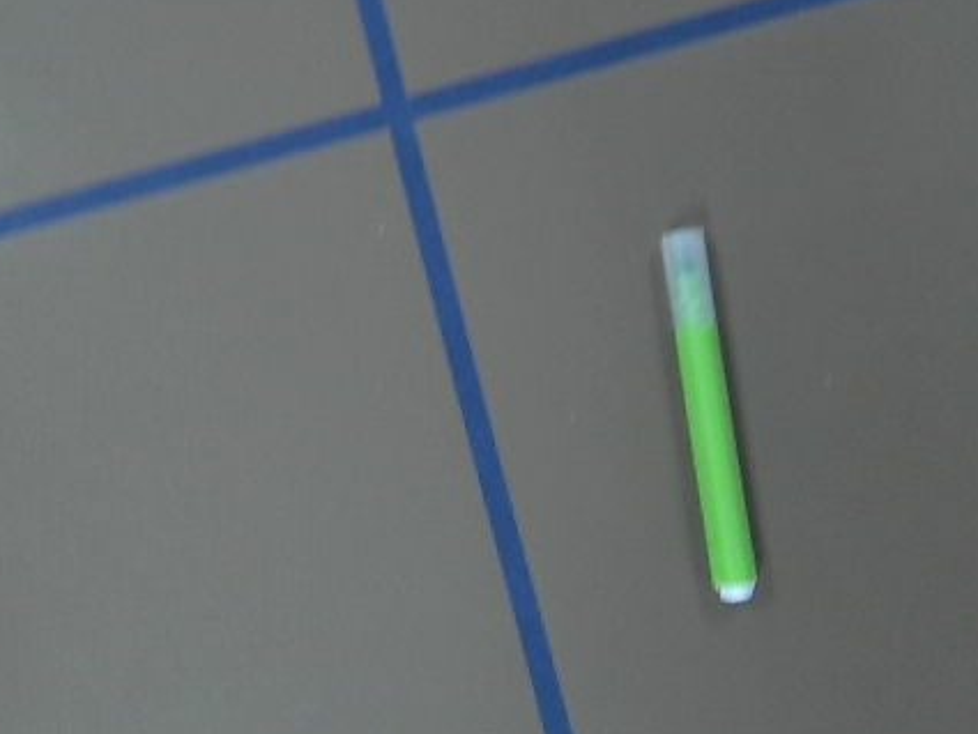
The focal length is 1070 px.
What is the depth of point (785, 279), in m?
0.41
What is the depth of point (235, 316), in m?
0.42
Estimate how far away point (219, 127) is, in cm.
42.5
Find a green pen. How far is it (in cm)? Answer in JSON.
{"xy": [686, 256], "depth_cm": 40.4}
